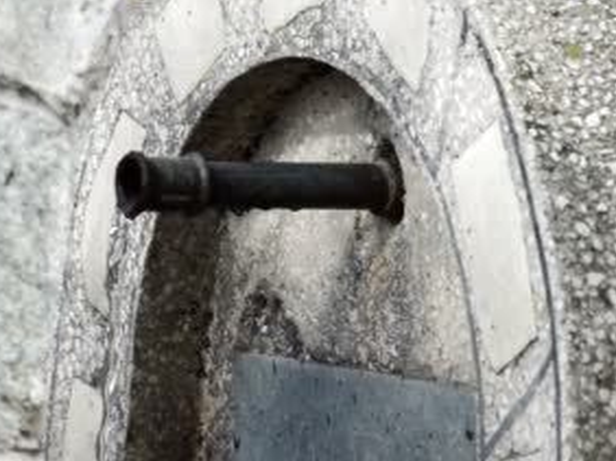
[request] Tell me the distance from the viewpoint to the rusty metal pipe at (254,186). Roughly is fine.
[reply] 1.8 metres
